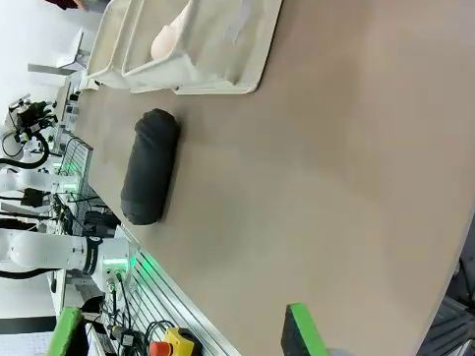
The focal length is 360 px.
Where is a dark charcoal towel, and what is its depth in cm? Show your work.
Location: (148, 165)
Opposite edges: (138, 224), (162, 110)
Size in pixels = √((162 − 138)² + (224 − 110)²) = 116 px
Real size ≈ 21.2 cm
Depth = focal length × real size ÷ size in pixels = 360 × 21.2 ÷ 116 = 65.8 cm
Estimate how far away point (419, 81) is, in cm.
25.5
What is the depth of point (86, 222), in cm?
223.5
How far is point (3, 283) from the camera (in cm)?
390.2
